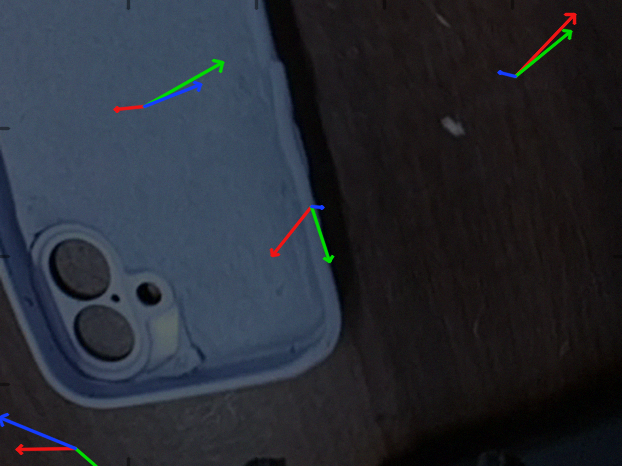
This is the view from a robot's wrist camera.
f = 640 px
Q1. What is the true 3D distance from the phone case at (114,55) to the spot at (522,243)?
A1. 10.4 cm

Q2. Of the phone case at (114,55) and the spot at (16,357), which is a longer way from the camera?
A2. the spot at (16,357)

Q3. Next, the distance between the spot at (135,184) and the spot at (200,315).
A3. 3.4 cm

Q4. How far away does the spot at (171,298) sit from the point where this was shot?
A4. 15.1 cm

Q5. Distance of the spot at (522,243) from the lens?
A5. 14.8 cm

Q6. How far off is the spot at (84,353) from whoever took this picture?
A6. 15.5 cm

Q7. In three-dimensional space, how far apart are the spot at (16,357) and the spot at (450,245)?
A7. 11.7 cm

